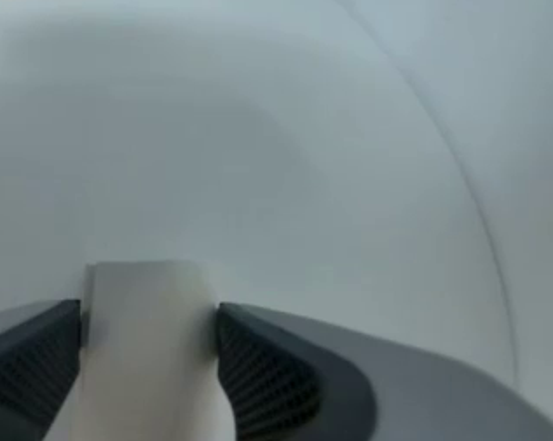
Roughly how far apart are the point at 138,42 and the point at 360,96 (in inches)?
7.95

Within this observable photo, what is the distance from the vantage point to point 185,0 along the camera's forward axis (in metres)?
0.208

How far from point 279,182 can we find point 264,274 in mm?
55

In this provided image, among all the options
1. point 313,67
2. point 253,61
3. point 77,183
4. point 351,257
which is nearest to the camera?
point 77,183

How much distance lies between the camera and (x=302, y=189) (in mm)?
164

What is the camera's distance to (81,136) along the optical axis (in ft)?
0.363

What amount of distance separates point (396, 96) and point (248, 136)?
0.202 metres

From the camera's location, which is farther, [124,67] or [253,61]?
[253,61]

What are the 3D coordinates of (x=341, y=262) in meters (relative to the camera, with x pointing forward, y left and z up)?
(0.157, -0.036, -0.023)

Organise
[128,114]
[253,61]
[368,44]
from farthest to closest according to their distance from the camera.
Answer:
1. [368,44]
2. [253,61]
3. [128,114]

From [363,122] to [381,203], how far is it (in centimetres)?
7.5

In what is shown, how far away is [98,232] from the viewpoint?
3.97 inches

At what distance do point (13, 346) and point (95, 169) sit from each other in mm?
96

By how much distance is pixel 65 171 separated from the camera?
10.1 cm

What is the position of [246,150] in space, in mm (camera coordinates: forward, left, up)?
(157, 16, 42)

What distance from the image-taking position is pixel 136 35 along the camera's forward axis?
0.159m

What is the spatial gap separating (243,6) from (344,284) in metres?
0.292

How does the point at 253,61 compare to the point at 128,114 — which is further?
the point at 253,61

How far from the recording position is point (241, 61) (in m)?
0.193

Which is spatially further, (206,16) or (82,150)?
(206,16)

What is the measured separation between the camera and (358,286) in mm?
156

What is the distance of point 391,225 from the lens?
0.187m

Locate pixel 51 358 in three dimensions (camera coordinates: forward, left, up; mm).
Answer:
(58, 64, -48)
